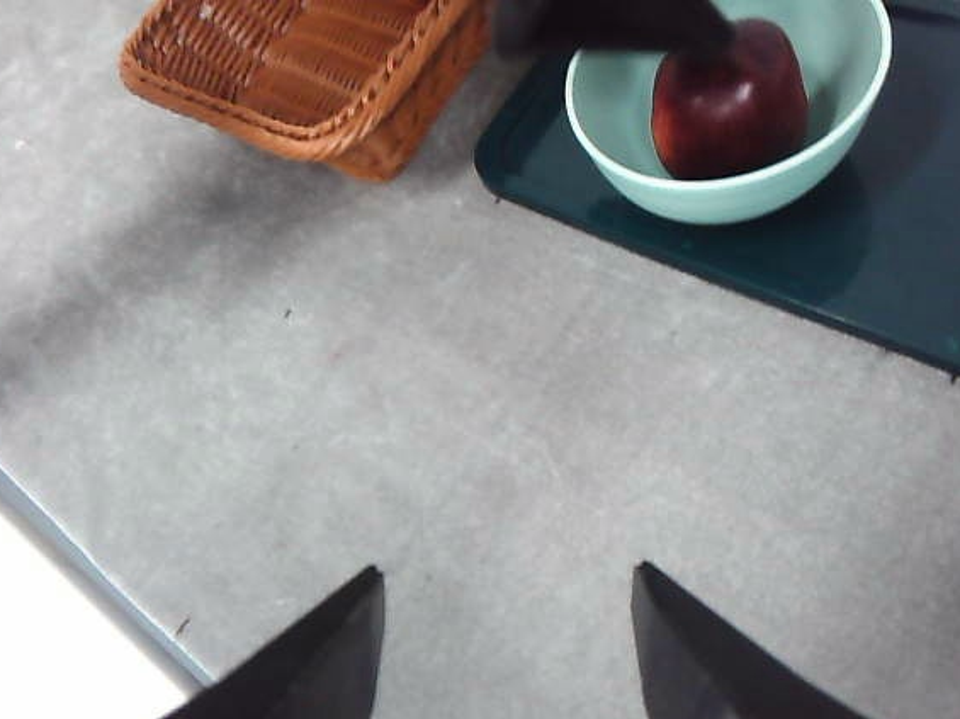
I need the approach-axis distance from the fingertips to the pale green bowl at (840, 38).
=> 230 millimeters
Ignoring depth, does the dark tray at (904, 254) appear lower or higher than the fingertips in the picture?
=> Higher
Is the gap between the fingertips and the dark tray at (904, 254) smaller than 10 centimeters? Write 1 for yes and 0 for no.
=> 0
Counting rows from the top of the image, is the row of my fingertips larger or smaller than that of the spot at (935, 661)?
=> Smaller
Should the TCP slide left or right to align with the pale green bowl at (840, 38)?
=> Right
